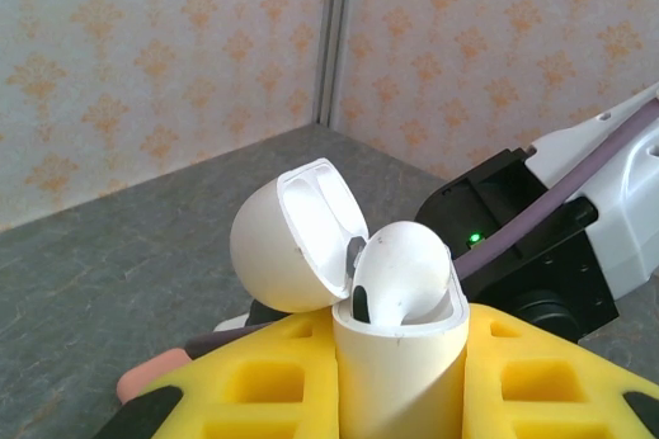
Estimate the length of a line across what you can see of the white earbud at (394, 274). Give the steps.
True size ≈ 1.5 cm
Edge pixels: (354, 274), (450, 274)
Apparent size = 450 − 354 = 96 px
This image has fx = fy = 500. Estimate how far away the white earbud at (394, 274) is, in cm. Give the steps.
Distance from the camera = focal length × true size / apparent size = 500 × 1.5 / 96 = 7.8 cm
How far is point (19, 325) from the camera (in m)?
0.446
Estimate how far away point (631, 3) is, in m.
0.662
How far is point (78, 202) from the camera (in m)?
0.642
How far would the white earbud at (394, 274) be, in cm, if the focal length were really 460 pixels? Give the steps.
Distance from the camera = focal length × true size / apparent size = 460 × 1.5 / 96 = 7.2 cm
